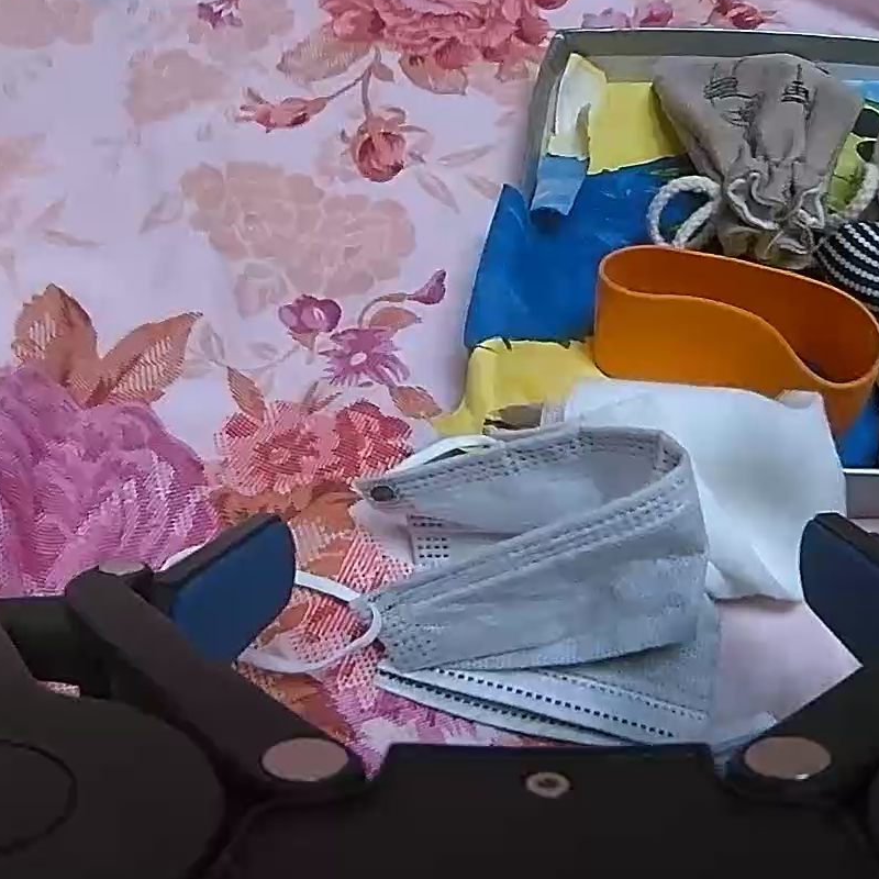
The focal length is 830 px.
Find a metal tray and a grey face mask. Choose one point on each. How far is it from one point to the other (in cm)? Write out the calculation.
Metal tray: at (621, 52), depth ≈ 39.0 cm
Grey face mask: at (553, 607), depth ≈ 17.8 cm
Difference in the image plane ≈ 20.1 cm
Depth difference = 39.0 - 17.8 = 21.2 cm
Total distance = √(difference in the image plane² + depth difference²) = √(20.1² + 21.2²) = 29.2 cm
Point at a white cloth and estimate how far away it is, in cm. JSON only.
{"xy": [767, 468], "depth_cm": 19.8}
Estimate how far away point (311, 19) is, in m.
0.415
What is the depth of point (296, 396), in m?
0.257
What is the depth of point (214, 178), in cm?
32.4
